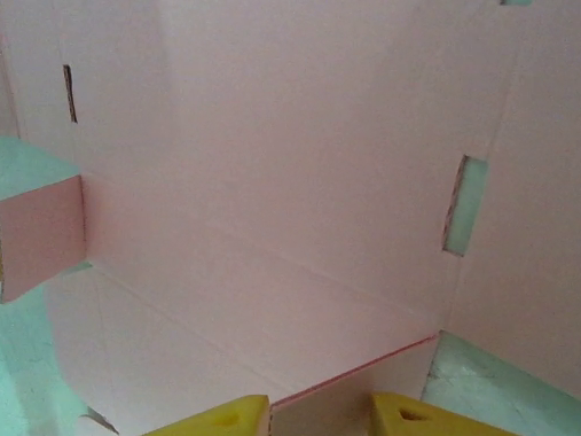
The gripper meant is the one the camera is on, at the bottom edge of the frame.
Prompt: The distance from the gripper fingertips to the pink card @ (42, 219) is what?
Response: around 136 millimeters

